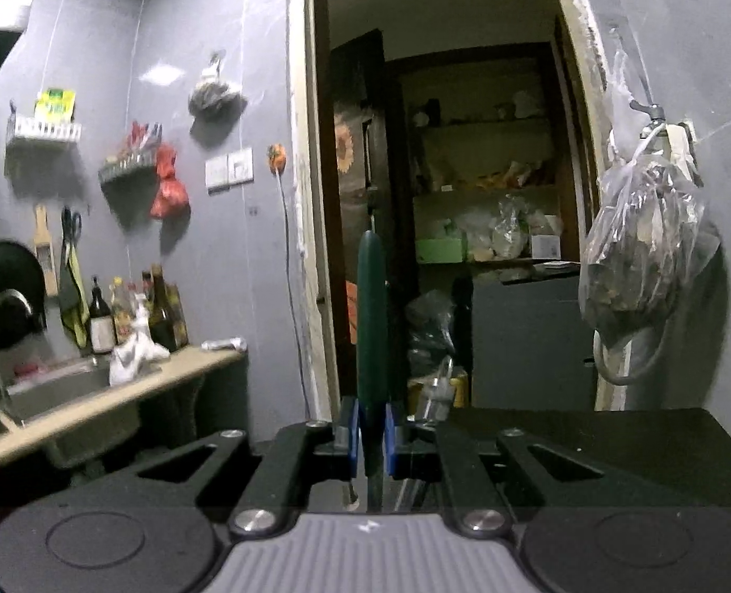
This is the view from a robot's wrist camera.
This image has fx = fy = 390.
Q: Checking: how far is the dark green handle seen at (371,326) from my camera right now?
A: Approximately 12.2 cm.
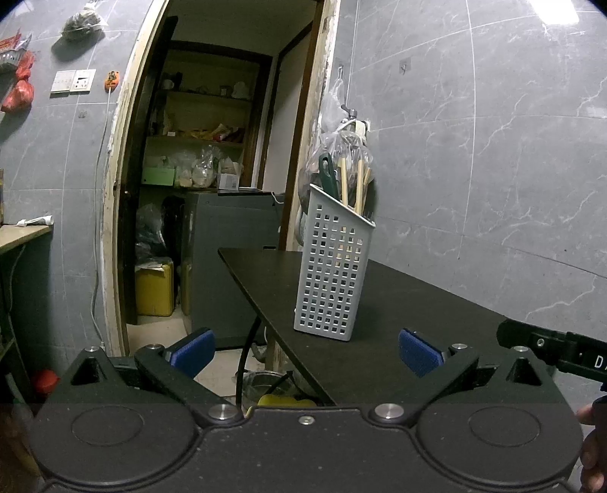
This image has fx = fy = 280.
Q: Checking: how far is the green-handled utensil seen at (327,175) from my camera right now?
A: Approximately 38.4 cm.
